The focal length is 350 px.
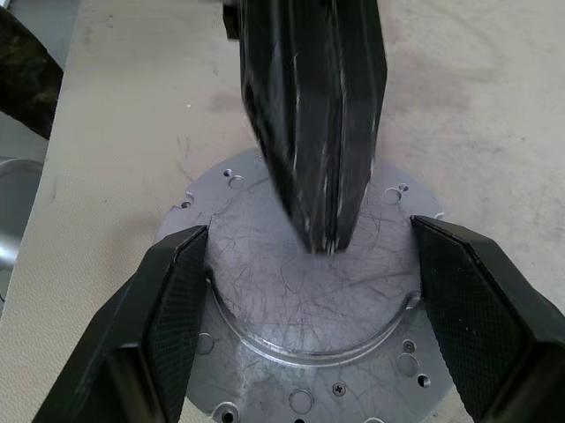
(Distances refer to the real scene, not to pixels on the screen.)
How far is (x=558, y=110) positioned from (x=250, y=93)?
0.195 meters

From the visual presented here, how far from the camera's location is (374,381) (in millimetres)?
82

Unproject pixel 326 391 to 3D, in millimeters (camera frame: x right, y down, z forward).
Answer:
(11, 41, 81)

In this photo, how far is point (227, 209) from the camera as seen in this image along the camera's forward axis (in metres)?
0.107

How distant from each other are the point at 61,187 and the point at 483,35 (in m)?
0.254

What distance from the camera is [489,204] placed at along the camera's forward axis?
15.6cm

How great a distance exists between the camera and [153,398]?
0.062 metres

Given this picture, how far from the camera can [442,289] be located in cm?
8.3

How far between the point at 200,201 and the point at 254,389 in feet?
0.188

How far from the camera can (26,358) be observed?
119 millimetres

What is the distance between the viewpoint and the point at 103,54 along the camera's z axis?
190 mm

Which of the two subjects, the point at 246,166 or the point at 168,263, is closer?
the point at 168,263

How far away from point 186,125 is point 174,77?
0.114 ft

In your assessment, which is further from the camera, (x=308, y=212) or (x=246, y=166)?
(x=246, y=166)

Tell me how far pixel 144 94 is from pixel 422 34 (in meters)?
0.170

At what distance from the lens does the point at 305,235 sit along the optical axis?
0.288 ft

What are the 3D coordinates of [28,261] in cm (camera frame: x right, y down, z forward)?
(-9.7, 1.9, 13.5)

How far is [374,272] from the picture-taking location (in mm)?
93

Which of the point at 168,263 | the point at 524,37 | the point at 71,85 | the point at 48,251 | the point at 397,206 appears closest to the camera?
the point at 168,263

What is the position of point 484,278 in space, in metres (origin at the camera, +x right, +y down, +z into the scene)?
(0.040, 0.013, 0.067)

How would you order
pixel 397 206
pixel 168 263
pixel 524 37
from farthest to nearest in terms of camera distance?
1. pixel 524 37
2. pixel 397 206
3. pixel 168 263

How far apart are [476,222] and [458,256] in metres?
0.088

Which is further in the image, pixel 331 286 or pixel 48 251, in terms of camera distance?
pixel 48 251
